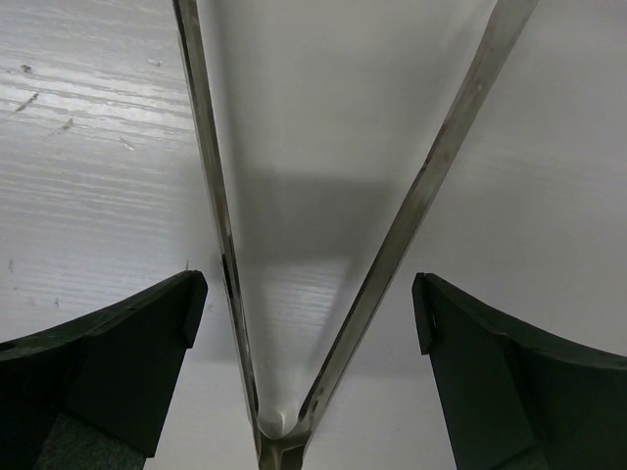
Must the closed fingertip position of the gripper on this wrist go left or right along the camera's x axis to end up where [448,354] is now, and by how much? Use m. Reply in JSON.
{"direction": "right", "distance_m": 0.044}

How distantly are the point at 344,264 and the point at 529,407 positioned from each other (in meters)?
0.10

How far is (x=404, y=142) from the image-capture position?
0.511ft

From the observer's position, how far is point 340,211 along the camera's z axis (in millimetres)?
162

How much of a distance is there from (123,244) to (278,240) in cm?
6.3

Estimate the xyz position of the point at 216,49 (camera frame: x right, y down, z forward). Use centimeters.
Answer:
(-3.9, -6.6, 13.8)

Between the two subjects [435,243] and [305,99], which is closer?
[305,99]

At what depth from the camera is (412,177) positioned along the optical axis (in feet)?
0.53

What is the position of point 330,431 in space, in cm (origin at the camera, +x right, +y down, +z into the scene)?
(0.4, 10.4, 19.9)

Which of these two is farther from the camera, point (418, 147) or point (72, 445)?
point (418, 147)

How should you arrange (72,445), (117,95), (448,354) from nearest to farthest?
(72,445)
(448,354)
(117,95)

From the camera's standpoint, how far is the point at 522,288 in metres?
0.18

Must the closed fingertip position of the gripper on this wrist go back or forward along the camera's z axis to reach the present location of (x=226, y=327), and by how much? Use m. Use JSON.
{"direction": "forward", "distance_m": 0.025}

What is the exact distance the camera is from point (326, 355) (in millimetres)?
184

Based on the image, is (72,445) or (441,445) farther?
(441,445)

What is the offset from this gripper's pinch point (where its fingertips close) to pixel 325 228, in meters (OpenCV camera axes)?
(0.007, -0.021, 0.015)

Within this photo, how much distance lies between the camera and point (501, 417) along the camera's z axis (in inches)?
3.23

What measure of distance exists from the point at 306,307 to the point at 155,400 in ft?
0.25

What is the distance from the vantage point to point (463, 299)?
0.374 feet

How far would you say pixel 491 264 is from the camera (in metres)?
0.18

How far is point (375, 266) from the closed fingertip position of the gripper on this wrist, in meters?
0.04

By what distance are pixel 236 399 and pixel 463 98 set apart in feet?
0.56

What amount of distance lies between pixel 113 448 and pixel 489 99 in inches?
6.71

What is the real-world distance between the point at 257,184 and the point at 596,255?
162mm

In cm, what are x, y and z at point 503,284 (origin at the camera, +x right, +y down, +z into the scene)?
(8.6, 2.5, 18.2)

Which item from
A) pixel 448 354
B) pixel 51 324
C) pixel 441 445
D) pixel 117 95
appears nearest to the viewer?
pixel 448 354

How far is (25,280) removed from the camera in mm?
158
